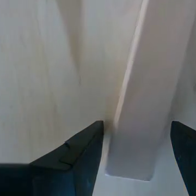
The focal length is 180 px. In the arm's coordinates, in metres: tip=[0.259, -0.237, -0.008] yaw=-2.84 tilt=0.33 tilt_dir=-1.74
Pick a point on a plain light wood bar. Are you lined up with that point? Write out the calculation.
Plain light wood bar: pixel (152, 81)
Going straight down, the gripper lands at: (139, 130)
Offset right in the picture ≈ 0.006 m
Offset up in the picture ≈ 0.030 m
Picture right, in the arm's axes = (cos(yaw), sin(yaw)) = (cos(-2.84), sin(-2.84)) = (-0.955, -0.297)
Picture up, in the arm's axes = (-sin(yaw), cos(yaw)) = (0.297, -0.955)
Move = offset right × picture right + offset up × picture up = 0.006 × (-0.955, -0.297) + 0.030 × (0.297, -0.955) = (0.003, -0.030) m
New position = tip + move = (0.259, -0.237) + (0.003, -0.030) = (0.262, -0.267) m
Distance to move = √(0.003² + (-0.030)²) = 0.030 m
Lined up (within 0.02 m)? 0.030 ≥ 0.02, so no
